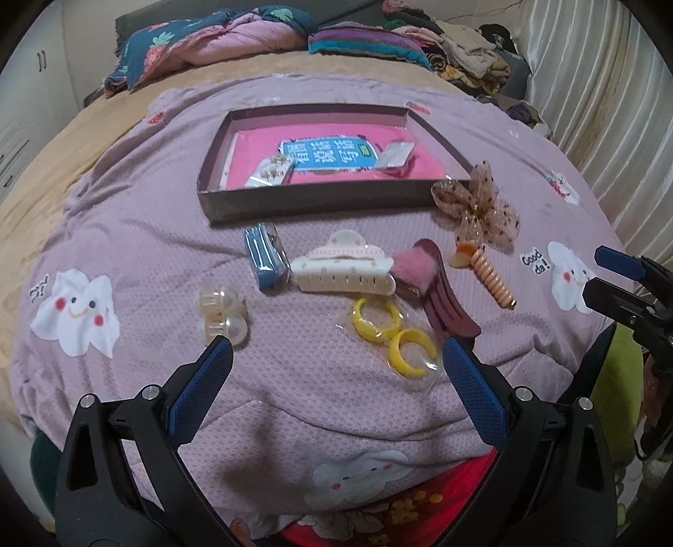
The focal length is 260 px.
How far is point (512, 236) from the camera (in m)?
0.23
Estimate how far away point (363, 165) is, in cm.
30.0
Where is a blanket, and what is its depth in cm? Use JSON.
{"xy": [309, 409], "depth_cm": 14.6}
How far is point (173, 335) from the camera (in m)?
0.17
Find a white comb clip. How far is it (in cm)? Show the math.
Location: (349, 264)
Opposite edges: (295, 259), (393, 263)
Size in pixels = sqrt((393 - 295)^2 + (263 - 259)^2) = 98 px
Real size: about 7.2 cm
Depth = focal length * real size / size in pixels = 260 * 7.2 / 98 = 19.1 cm
